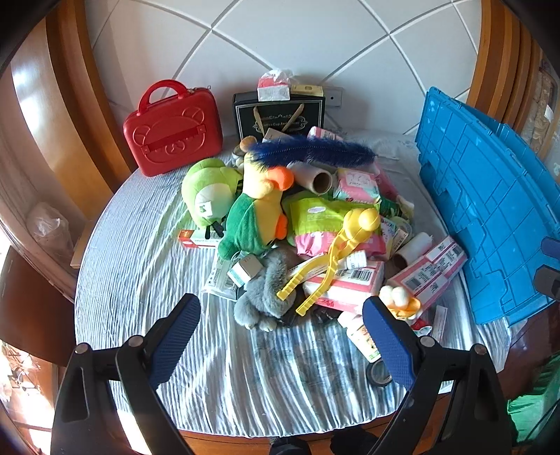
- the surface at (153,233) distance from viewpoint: 49.5 centimeters
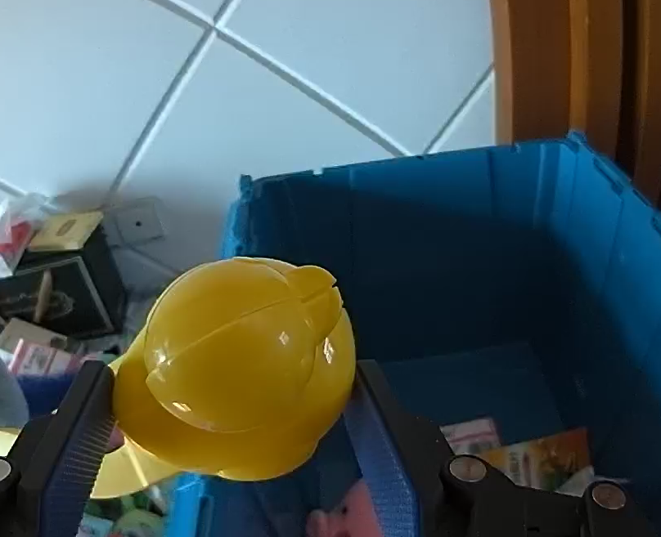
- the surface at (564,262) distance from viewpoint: 58.1 centimeters
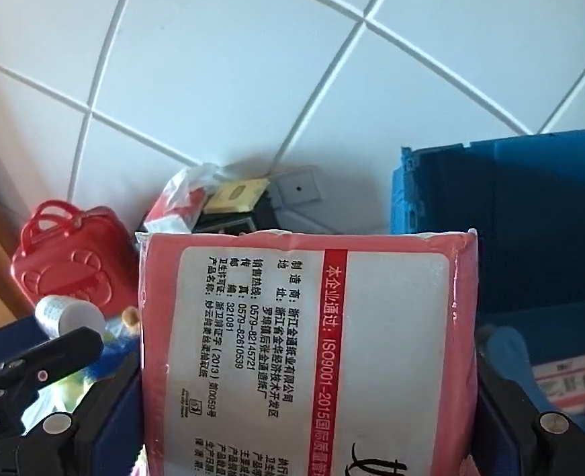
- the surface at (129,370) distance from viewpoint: 9.3 centimeters
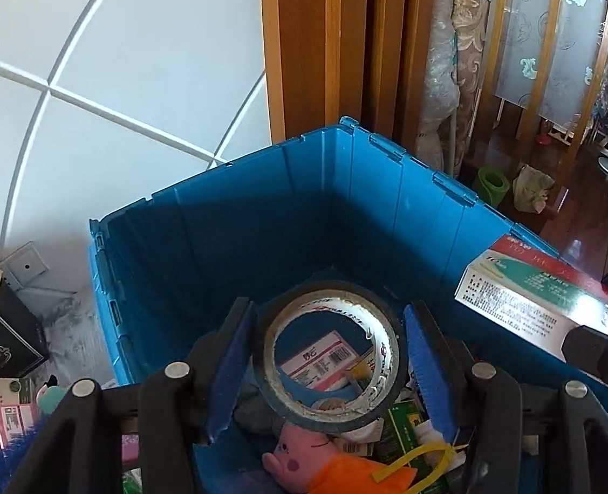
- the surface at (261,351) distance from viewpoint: 11.1 centimeters
